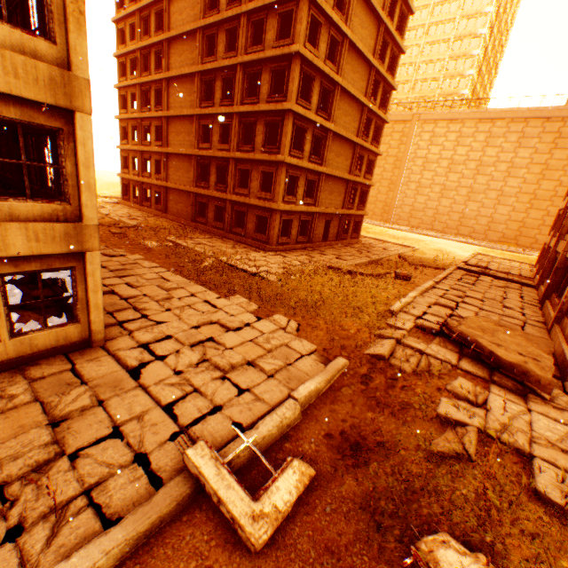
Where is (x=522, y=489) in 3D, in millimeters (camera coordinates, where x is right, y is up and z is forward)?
(3910, -3371, 4660)

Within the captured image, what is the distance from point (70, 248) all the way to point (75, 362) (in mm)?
2837

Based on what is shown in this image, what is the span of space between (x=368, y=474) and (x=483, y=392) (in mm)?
3868

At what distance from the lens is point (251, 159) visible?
2066 centimetres

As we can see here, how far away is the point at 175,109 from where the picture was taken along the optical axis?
25953 mm

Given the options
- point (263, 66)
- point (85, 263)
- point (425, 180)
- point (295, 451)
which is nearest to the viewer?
point (295, 451)

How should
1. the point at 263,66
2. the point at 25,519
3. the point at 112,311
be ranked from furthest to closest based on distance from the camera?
1. the point at 263,66
2. the point at 112,311
3. the point at 25,519

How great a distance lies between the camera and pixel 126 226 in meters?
21.7

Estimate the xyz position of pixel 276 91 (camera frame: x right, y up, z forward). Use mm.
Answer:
(-653, 16639, 24594)

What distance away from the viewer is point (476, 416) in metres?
6.12

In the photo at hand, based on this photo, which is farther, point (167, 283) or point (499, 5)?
point (499, 5)

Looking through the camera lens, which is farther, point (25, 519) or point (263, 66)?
point (263, 66)

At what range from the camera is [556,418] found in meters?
6.37

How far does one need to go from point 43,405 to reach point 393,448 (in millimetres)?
7179

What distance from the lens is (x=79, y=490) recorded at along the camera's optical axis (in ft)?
14.1

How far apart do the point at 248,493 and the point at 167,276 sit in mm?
11155

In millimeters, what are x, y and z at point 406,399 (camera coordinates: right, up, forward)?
(2902, -2754, 6754)

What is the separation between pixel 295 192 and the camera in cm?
2148

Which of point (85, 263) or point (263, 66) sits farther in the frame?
point (263, 66)

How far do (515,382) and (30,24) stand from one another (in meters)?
15.6

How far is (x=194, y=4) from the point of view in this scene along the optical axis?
22.3 meters

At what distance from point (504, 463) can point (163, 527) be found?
5.82 metres

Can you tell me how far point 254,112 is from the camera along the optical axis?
786 inches
